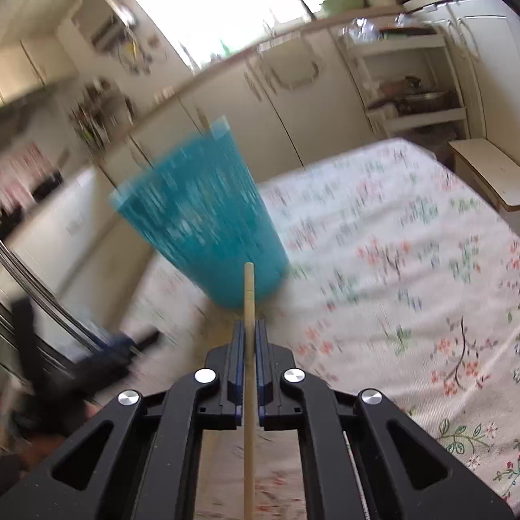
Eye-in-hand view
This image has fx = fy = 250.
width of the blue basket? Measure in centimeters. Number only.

10.5

